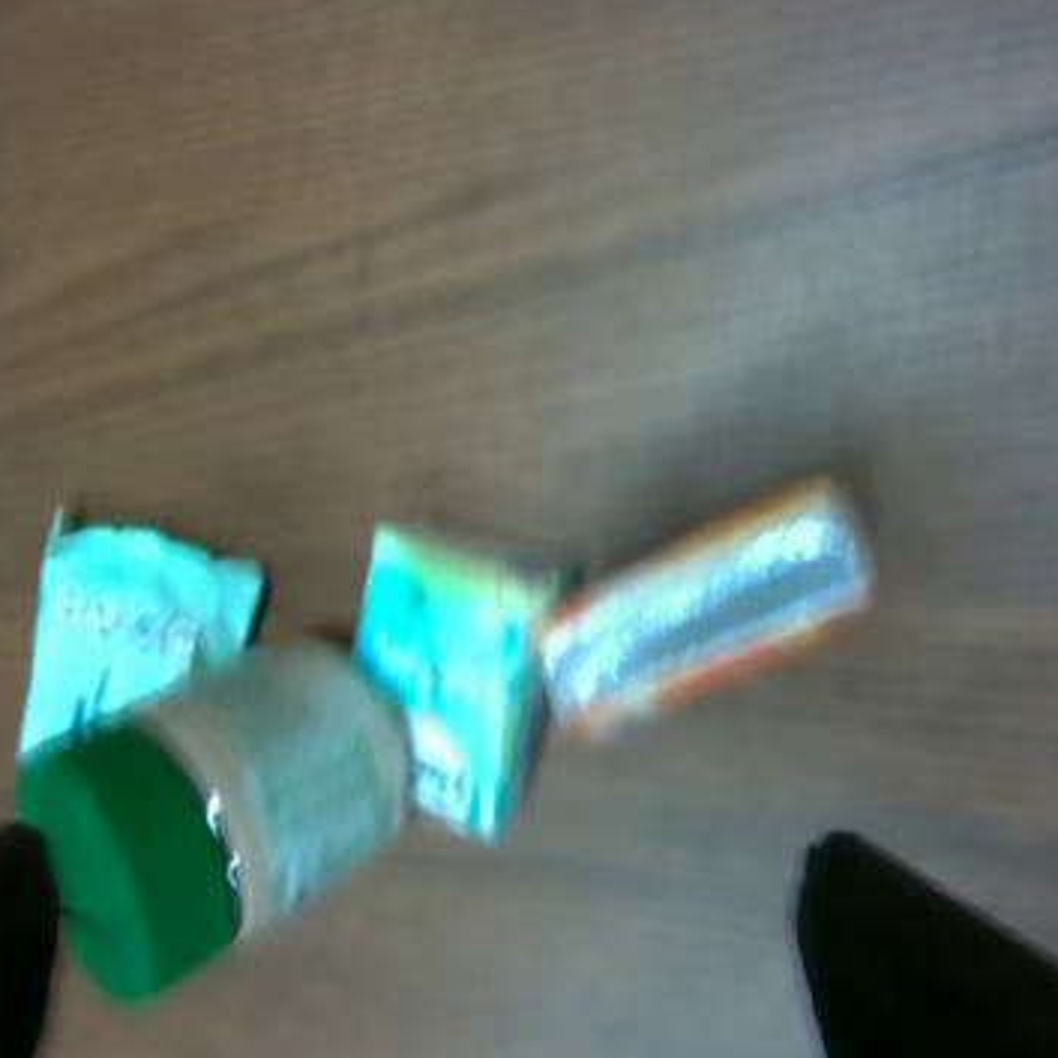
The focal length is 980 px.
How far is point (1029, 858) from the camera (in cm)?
23.4
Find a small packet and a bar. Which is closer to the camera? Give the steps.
Small packet: at (463, 675), depth ≈ 25.1 cm
Bar: at (714, 603), depth ≈ 21.2 cm
Depths: 21.2 < 25.1
Closer: bar
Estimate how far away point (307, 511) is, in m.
0.298
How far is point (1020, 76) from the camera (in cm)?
22.0
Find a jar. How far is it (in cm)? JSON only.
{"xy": [223, 810], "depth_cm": 22.4}
